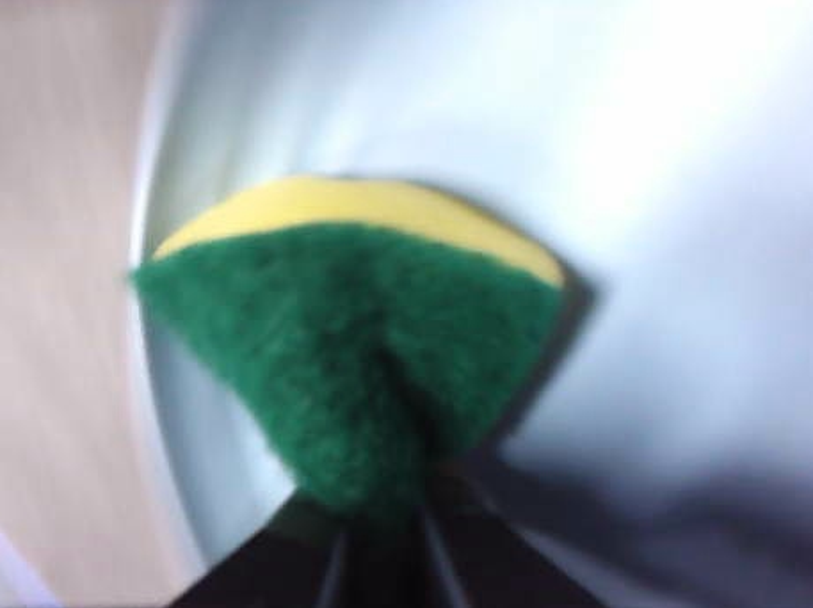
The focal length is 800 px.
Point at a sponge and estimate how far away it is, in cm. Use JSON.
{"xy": [378, 319], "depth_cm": 11.4}
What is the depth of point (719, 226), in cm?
11.1
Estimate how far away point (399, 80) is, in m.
0.12
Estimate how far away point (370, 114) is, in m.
0.13
